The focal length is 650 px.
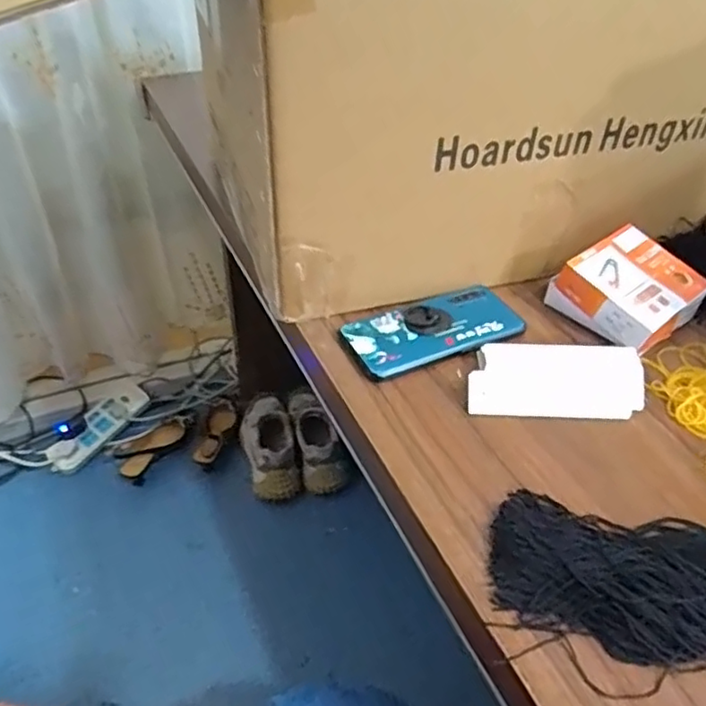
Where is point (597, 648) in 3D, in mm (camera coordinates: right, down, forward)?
(141, 170, 372)

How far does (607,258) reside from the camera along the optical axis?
1.945ft

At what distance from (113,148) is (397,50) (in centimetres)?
83.6

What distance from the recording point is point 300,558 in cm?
124.2

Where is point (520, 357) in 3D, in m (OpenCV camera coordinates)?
(0.137, 0.004, 0.530)

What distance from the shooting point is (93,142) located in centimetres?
112.5

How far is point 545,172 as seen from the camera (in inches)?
22.21

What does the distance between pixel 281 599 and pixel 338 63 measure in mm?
1010

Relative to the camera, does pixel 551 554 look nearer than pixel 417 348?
Yes

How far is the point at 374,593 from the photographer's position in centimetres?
117.5

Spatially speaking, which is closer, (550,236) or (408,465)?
(408,465)

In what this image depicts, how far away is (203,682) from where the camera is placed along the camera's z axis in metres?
1.131

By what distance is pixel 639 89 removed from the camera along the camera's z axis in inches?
21.04

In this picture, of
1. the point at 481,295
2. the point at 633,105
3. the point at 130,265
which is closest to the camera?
the point at 633,105

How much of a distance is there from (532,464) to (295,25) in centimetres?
34.6

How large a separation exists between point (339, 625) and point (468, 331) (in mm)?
794

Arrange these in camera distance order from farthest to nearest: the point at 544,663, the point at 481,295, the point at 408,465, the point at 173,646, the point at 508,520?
the point at 173,646
the point at 481,295
the point at 408,465
the point at 508,520
the point at 544,663

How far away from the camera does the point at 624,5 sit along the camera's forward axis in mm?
474

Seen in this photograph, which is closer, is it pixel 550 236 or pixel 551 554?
pixel 551 554

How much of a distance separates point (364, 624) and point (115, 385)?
0.779m

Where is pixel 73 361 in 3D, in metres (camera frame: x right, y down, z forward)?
(-0.616, 0.019, 1.421)

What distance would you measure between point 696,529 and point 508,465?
0.128 m

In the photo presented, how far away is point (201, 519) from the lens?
4.271 ft
